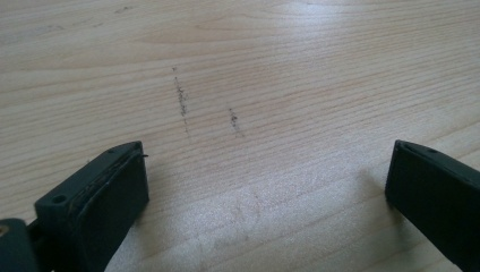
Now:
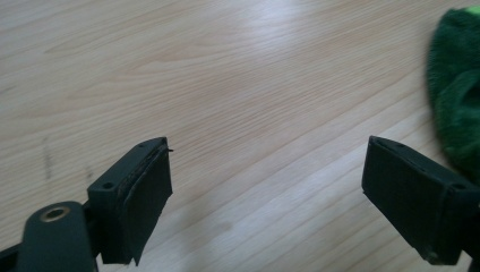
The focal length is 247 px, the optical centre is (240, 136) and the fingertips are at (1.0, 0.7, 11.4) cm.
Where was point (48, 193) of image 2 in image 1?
[185, 131]
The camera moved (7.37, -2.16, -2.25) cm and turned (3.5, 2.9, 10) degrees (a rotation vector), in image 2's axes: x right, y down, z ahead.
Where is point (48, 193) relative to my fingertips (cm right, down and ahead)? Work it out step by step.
Same point in image 1: (185, 131)
Lens distortion: small
With the camera's turn undone = (185, 131) rotated by (-3.5, -2.9, -10) degrees = (173, 157)
Disparity in x = 173 - 48 = 125 px
Pixels from centre = 173 - 240 = -67 px
Depth = (focal length * move right - pixels from centre * move ahead) / disparity = (247 * 7.37 - (-67) * (-2.25)) / 125 = (1820.39 - 150.75) / 125 = 1669.64 / 125 = 13.4 cm
Right of the camera: about -10.6 cm
Down from the camera: about 3.1 cm
Offset = (right, down, depth) - fingertips = (-10.6, 3.1, 13.4) - (1.0, 0.7, 11.4) = (-11.6, 2.4, 2.0) cm
If I closed now, would that point be between the fingertips? no
